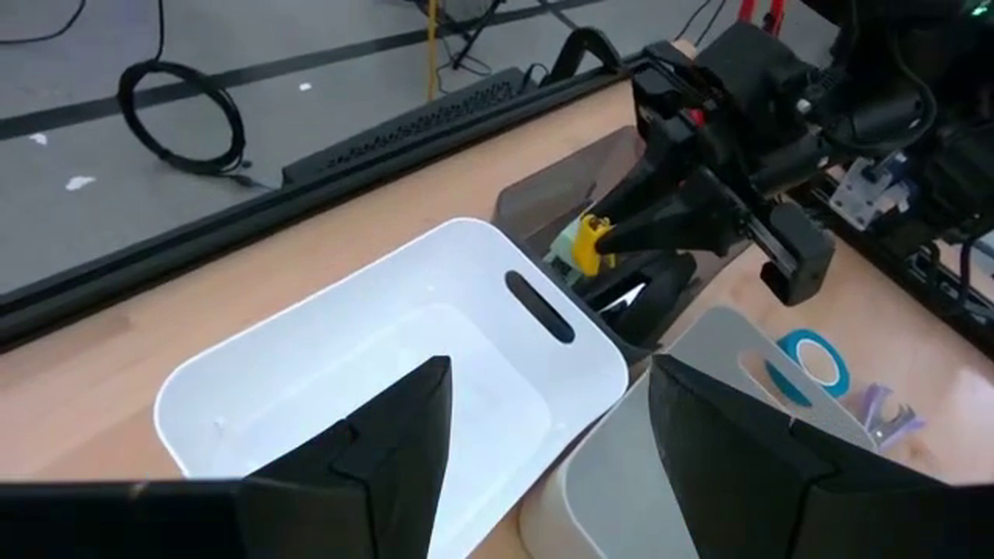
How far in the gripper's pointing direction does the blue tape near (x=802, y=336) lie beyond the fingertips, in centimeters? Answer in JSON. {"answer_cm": 29.2}
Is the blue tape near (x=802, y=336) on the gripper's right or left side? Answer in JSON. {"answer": "right"}
